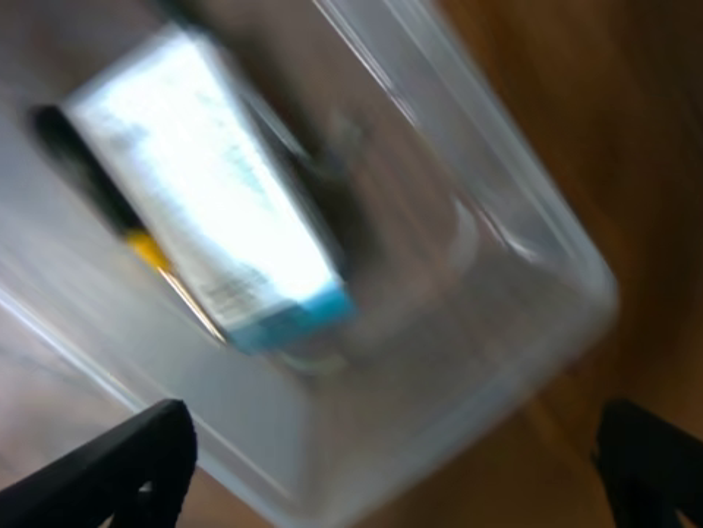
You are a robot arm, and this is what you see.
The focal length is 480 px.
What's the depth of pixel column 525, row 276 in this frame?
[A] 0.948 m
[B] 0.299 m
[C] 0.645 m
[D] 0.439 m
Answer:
[B]
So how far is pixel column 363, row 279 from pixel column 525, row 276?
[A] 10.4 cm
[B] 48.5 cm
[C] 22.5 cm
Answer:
[A]
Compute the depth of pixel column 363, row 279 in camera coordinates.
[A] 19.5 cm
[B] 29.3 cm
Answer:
[B]
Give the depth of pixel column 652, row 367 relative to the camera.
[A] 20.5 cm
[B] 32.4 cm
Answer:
[B]
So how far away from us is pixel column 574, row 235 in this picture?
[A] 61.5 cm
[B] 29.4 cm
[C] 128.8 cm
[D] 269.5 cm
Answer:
[B]
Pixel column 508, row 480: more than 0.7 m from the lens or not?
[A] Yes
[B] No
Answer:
[B]
